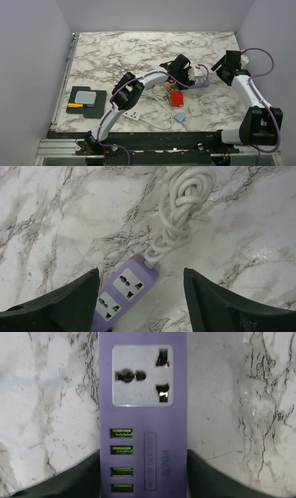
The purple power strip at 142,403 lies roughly 1.7 inches from the fingertips.
